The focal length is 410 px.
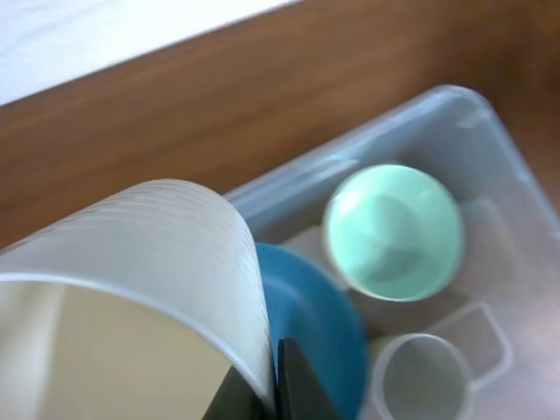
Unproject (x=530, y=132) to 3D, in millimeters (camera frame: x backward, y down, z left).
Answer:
(-473, -89, -288)

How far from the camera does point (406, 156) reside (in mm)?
421

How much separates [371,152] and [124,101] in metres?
0.267

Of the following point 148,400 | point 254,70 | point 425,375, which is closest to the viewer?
point 148,400

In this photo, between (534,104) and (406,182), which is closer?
(406,182)

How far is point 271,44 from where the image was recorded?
1.534 feet

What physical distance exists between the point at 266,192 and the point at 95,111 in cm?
20.2

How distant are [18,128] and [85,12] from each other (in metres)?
0.149

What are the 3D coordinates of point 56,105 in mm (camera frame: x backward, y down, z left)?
(-433, -111, 238)

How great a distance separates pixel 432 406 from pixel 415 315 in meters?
0.108

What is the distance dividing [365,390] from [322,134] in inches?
10.20

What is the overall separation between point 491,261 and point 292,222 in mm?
217

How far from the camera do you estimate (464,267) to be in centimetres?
43.3

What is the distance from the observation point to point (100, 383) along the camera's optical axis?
4.89 inches

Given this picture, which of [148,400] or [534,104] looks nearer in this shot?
[148,400]

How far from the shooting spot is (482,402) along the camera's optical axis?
408 mm

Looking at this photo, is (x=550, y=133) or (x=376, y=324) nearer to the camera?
(x=376, y=324)

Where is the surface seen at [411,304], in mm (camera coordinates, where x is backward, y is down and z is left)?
(-420, 97, -135)

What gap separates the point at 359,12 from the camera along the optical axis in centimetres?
48.6

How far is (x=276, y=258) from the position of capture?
365 millimetres

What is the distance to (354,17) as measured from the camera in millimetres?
484

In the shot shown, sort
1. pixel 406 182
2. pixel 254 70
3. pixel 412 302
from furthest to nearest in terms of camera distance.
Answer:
pixel 254 70, pixel 412 302, pixel 406 182

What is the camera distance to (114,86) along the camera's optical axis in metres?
0.442
